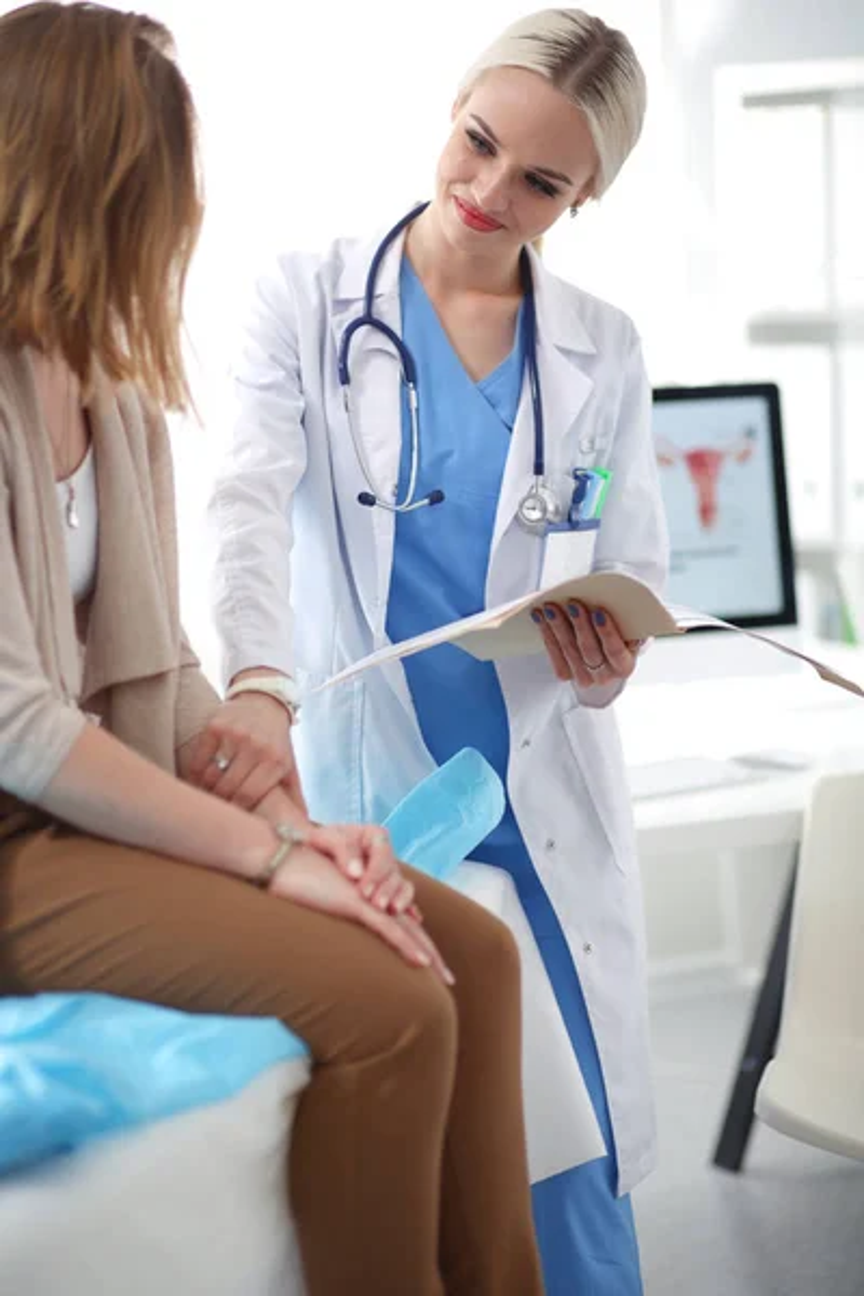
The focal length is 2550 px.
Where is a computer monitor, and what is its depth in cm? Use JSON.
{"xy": [726, 515], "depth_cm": 360.7}
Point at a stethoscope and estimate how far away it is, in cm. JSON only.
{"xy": [541, 489], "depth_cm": 246.4}
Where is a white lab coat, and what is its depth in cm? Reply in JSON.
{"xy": [342, 603], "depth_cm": 248.9}
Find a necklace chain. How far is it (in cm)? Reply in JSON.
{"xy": [68, 465], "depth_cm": 206.4}
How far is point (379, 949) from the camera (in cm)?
191.6
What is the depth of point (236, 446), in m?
2.43
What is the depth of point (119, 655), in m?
2.08
